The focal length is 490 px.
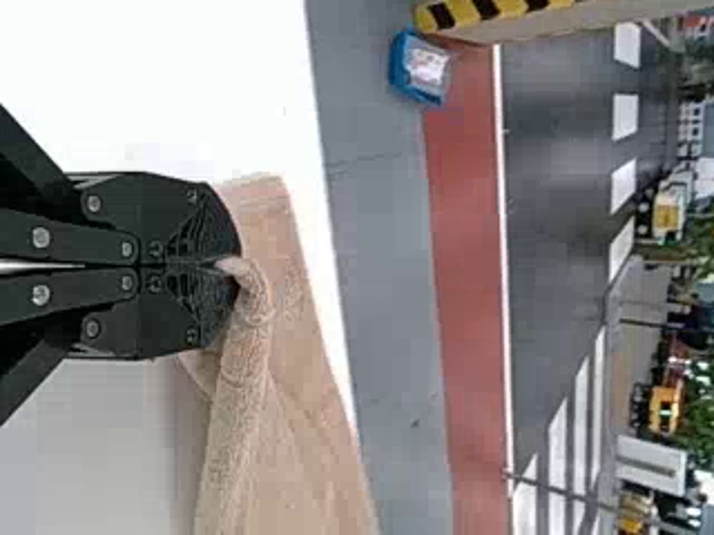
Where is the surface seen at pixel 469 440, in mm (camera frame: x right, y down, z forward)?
(666, 1020, 2795)

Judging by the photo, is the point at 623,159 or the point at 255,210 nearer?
the point at 255,210

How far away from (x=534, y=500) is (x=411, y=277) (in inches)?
117.45

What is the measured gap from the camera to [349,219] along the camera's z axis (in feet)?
5.758

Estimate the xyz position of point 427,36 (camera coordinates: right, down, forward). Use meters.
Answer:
(0.313, -1.024, 2.108)

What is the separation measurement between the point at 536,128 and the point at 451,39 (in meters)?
1.361

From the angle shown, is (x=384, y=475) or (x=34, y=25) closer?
(x=34, y=25)

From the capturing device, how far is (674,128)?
38.593 feet

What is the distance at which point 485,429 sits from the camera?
9.844 ft

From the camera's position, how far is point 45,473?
0.302 meters

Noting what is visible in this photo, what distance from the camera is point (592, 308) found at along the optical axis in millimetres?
5428

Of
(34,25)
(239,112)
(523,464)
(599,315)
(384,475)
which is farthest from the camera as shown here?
(599,315)

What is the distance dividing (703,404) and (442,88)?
1013.8 cm

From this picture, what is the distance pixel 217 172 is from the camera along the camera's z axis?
375 mm

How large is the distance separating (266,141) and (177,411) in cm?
22.2

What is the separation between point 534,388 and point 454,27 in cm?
289.7

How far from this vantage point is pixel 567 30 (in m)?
2.247

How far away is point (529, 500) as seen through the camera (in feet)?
12.717

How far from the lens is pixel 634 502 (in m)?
7.216

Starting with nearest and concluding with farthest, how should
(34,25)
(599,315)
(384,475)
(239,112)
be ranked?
(34,25) < (239,112) < (384,475) < (599,315)

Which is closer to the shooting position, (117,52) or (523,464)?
(117,52)

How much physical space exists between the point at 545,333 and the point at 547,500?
1693mm

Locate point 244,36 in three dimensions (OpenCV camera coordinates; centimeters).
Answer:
(-8.7, -18.1, 38.5)
